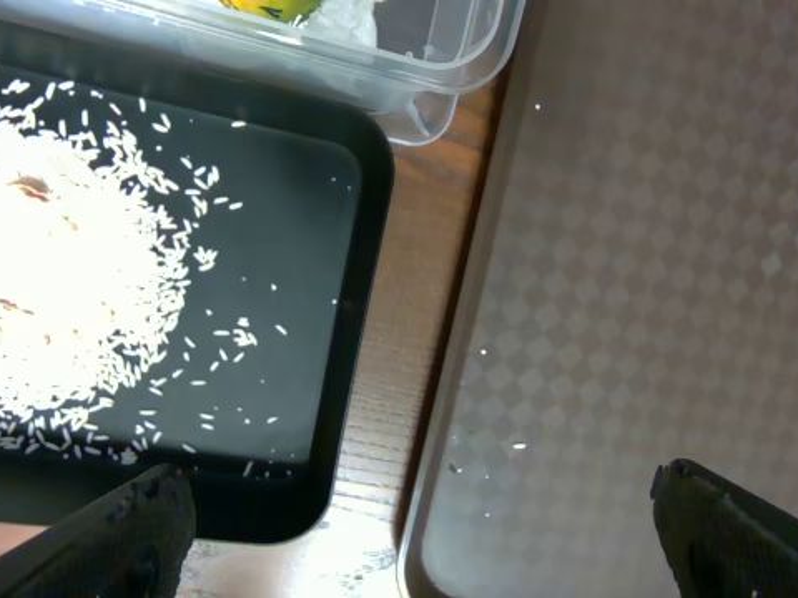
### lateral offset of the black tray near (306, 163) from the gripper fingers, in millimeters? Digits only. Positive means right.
-52

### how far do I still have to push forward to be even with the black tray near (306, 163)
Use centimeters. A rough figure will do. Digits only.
18

